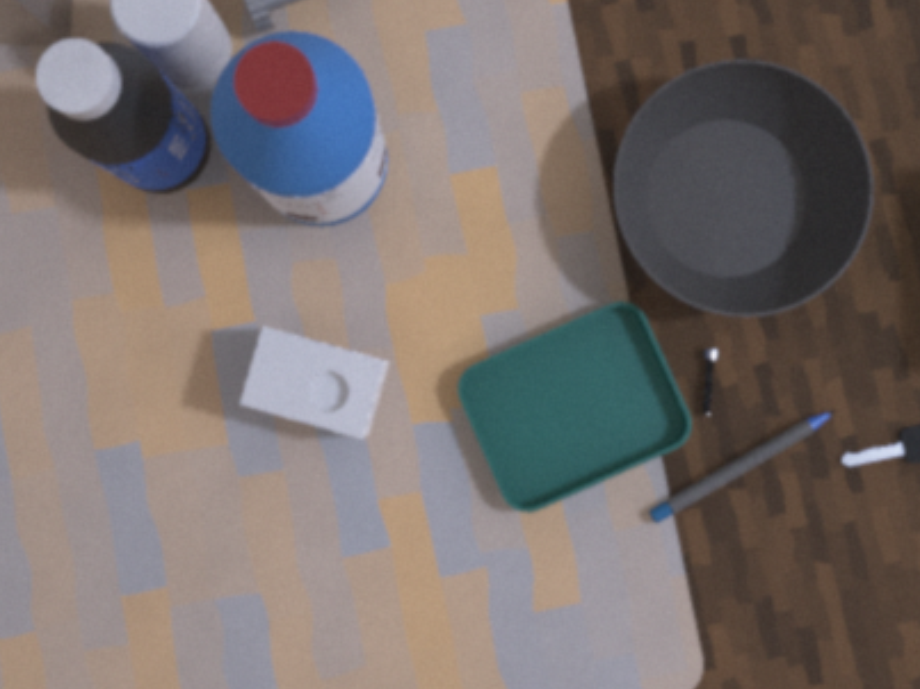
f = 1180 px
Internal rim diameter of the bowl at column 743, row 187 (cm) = 12.1
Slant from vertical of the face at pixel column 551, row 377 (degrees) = 90
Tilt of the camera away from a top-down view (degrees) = 1
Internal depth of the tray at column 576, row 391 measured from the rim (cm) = 1.1
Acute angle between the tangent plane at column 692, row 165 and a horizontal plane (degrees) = 0
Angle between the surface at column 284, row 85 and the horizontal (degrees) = 0
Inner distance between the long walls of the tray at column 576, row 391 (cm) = 7.4
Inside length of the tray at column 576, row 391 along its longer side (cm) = 9.7
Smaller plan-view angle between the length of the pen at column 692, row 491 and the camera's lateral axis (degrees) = 30
